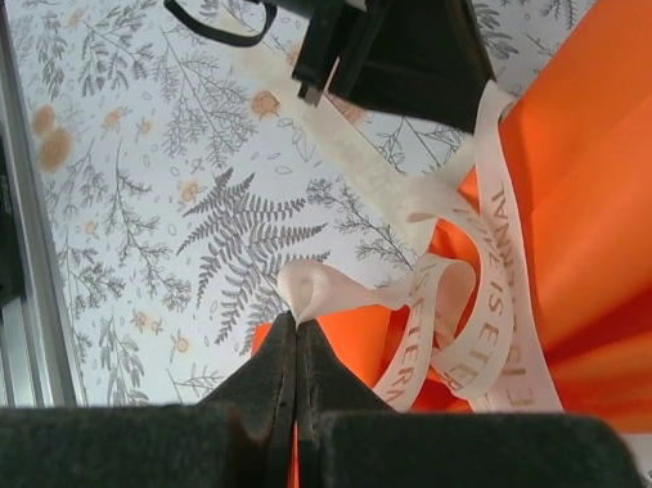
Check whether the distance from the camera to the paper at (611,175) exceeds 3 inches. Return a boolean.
true
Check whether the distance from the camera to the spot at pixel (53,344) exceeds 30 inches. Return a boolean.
false
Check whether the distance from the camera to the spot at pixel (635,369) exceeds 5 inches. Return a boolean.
true
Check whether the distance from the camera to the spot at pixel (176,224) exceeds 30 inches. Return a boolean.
false
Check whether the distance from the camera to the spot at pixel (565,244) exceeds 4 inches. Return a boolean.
true
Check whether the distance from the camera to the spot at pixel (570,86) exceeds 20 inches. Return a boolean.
false
